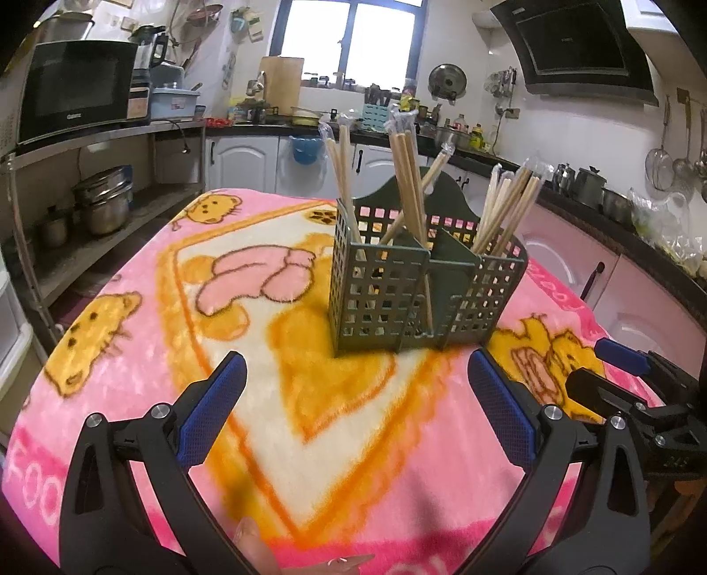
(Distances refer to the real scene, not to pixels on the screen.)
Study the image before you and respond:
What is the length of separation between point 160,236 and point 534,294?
659mm

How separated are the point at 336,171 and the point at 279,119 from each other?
5.697 ft

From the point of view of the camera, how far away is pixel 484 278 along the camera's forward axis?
0.230 metres

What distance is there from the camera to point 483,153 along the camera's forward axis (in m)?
0.964

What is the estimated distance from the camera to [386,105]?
65.36 inches

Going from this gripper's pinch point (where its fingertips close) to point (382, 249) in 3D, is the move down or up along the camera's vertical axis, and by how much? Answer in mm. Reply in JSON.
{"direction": "up", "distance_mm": 57}

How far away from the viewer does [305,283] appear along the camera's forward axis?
0.329 m

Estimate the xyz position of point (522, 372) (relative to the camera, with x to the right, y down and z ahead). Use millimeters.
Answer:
(183, 98, 242)

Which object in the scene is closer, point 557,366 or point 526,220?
point 557,366

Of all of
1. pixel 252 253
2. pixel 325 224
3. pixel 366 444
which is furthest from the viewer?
pixel 325 224

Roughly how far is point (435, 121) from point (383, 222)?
1869mm

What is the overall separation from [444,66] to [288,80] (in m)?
1.136

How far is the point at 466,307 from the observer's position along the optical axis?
23.9 centimetres

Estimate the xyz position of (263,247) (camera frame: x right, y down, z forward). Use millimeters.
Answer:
(-134, -51, 394)

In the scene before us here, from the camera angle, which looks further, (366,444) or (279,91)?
(279,91)

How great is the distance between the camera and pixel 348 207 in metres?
0.224

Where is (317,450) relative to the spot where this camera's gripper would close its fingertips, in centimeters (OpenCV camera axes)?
(-2.4, 7.9, 2.6)

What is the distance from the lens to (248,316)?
0.858ft

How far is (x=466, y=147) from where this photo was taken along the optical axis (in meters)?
1.352

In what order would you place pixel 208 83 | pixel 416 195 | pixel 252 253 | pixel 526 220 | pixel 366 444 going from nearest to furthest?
pixel 366 444, pixel 416 195, pixel 252 253, pixel 526 220, pixel 208 83

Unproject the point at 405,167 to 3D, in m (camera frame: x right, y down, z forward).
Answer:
(0.042, -0.092, 0.204)

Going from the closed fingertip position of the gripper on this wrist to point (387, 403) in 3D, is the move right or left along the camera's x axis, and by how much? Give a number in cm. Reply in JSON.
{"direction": "right", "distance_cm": 2.7}

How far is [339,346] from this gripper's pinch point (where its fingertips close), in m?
0.103

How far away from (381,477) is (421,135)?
1.867 metres

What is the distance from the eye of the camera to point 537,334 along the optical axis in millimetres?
289

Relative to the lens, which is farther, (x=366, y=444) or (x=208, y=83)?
(x=208, y=83)

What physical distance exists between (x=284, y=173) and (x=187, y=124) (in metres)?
0.603
